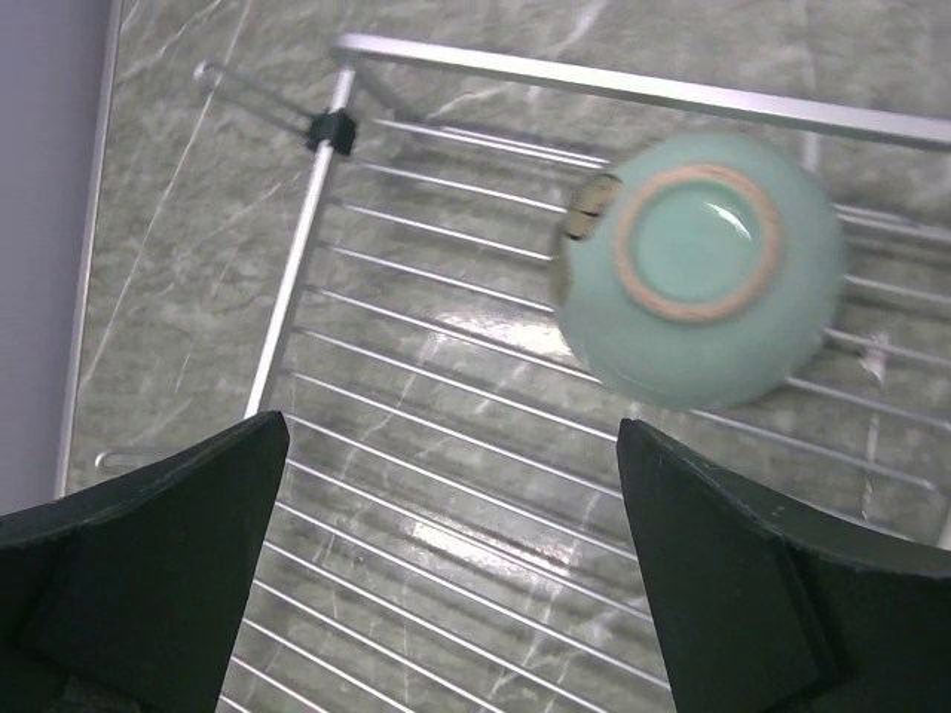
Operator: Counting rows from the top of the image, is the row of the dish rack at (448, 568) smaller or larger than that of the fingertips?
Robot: larger
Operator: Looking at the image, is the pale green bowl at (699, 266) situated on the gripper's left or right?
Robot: right
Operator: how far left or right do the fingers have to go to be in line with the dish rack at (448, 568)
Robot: left: 0.4 inches
